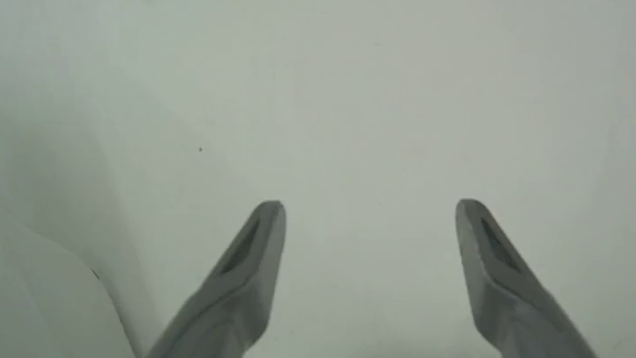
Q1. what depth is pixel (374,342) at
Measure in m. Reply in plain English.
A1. Pixel (374,342) appears at a camera distance of 0.646m.

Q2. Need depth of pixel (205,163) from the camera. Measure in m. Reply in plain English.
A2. Pixel (205,163) sits 0.657m from the camera.

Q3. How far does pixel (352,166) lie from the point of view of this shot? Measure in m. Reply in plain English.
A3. From the viewpoint of this photo, pixel (352,166) is 0.540m away.

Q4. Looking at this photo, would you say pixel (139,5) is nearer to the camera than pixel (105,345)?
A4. yes

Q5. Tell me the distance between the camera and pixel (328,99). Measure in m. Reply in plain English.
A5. The picture puts pixel (328,99) at a depth of 0.517m.

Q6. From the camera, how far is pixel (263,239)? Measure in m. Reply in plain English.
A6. Looking through the camera, pixel (263,239) is about 0.091m away.

